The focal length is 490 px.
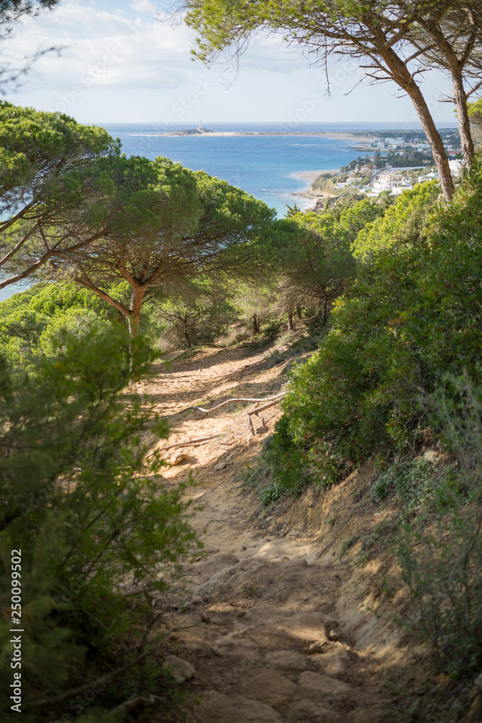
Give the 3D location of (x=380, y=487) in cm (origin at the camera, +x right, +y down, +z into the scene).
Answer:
(133, 120, 468)

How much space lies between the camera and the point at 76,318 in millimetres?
15102

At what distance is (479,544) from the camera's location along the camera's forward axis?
8.60 feet

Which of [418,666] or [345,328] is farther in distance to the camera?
[345,328]

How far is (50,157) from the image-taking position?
9.45 meters

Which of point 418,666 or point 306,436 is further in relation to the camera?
point 306,436

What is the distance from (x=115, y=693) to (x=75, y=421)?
4.23 ft

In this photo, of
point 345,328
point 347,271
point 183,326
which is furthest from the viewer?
point 183,326

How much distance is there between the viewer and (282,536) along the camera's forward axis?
574 centimetres

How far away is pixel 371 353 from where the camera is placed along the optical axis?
477 cm

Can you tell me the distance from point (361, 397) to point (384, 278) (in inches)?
51.2

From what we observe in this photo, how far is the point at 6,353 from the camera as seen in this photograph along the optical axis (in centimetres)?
1305

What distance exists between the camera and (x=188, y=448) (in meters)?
9.82

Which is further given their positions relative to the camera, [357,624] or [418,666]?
[357,624]

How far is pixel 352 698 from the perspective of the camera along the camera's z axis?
8.81ft

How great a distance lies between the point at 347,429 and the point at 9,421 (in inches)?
148

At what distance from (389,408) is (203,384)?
11.0m

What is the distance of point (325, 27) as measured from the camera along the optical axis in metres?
8.39

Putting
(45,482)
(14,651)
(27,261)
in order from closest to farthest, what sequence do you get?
(14,651) < (45,482) < (27,261)

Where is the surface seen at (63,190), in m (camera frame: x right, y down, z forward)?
(-3.49, -3.37, 9.70)

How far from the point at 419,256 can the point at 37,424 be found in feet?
13.7

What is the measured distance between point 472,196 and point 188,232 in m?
9.12

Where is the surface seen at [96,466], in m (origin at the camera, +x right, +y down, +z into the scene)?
(-0.75, 0.54, 2.54)
